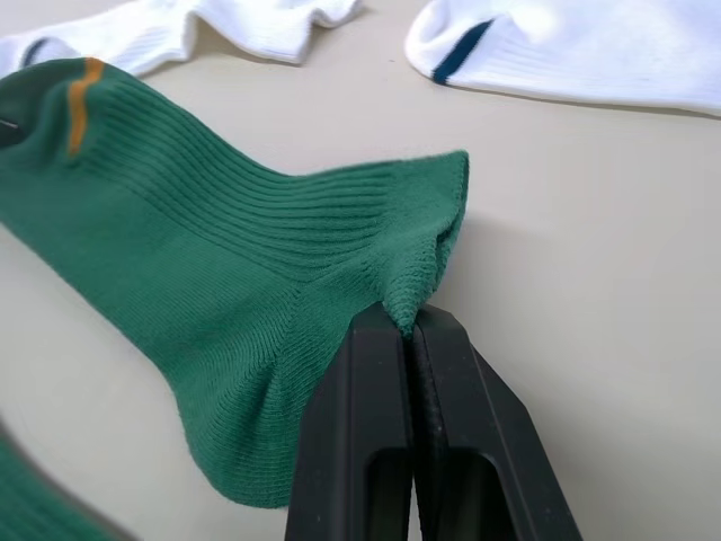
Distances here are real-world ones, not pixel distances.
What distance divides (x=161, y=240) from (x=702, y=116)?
0.20m

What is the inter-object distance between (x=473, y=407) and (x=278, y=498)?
0.05 meters

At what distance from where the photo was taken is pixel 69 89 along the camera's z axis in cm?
16.7

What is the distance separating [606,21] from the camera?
0.632 feet

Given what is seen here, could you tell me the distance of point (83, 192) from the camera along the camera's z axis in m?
0.16

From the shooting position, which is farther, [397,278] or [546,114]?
[546,114]

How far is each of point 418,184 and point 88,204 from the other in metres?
0.12

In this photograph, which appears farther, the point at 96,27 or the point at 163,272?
the point at 96,27

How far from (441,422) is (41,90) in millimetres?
200

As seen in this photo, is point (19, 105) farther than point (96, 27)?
No

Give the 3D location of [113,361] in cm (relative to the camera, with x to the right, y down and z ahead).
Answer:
(-8.3, 3.1, 14.8)

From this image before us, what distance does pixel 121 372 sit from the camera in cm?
14.5

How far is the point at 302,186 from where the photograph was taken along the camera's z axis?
0.470 feet

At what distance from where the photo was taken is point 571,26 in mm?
195

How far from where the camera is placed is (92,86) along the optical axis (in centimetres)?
16.3

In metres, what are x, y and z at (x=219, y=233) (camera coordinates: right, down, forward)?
(-0.046, -0.011, 0.143)

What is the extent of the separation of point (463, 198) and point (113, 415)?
4.88 inches

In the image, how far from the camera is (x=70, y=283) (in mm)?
141

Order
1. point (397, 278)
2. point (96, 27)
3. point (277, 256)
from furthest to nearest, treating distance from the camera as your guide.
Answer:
point (96, 27), point (277, 256), point (397, 278)

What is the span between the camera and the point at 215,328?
121 millimetres

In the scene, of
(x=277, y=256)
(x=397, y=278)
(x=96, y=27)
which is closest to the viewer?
(x=397, y=278)

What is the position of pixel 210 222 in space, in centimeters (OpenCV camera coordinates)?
(-5.0, -1.5, 14.6)

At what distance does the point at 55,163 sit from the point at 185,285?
0.08 metres
